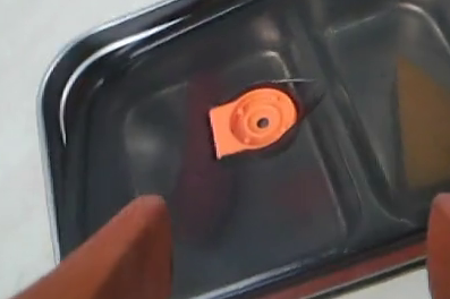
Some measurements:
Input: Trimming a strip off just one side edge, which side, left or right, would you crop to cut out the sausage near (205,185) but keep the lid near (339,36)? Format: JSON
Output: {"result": "left"}
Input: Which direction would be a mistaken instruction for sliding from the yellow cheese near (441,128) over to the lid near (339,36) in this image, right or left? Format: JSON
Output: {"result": "right"}
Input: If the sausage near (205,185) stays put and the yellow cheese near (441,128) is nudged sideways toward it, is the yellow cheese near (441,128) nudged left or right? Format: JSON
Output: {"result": "left"}
